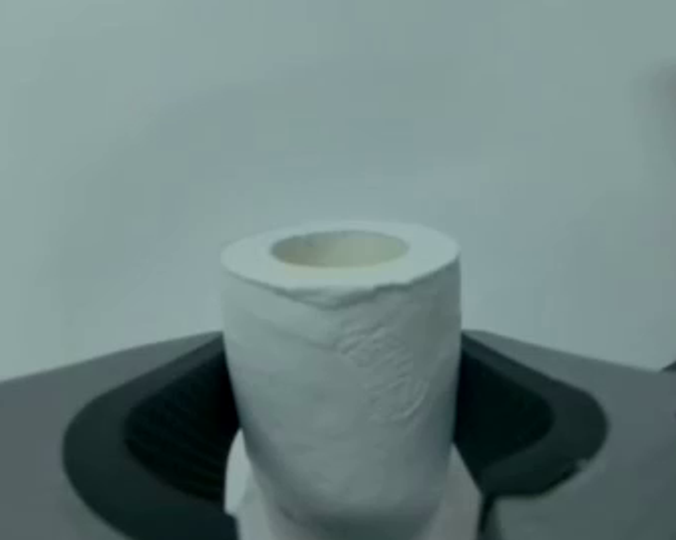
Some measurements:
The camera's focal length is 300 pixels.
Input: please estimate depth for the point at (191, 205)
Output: about 211 mm
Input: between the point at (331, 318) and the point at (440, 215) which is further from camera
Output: the point at (440, 215)
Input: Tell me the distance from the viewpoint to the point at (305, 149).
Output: about 196 mm
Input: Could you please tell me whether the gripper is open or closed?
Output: Closed around an object
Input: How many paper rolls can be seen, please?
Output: Just one
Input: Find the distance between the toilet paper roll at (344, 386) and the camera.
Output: about 63 mm
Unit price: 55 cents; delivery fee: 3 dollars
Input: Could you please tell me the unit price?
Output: 55 cents
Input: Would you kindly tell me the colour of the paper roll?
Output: The paper roll is white.
